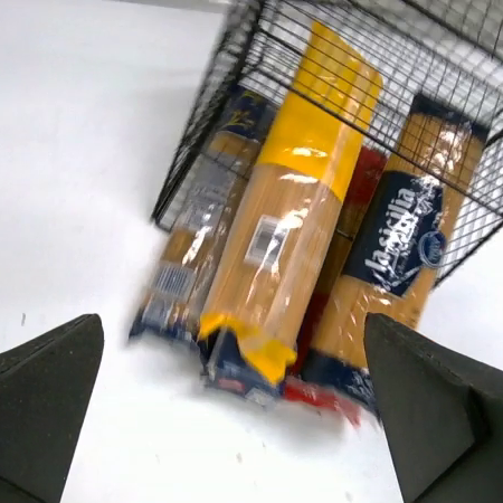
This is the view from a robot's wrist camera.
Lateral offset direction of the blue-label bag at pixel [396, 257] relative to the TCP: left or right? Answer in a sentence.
To line up with the blue-label bag at pixel [396, 257], the gripper must shift right.

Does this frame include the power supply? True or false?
False.

